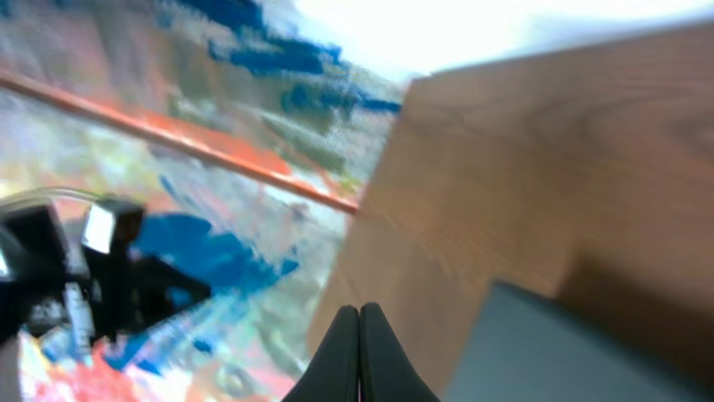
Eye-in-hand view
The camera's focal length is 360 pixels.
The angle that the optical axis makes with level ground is 18°.
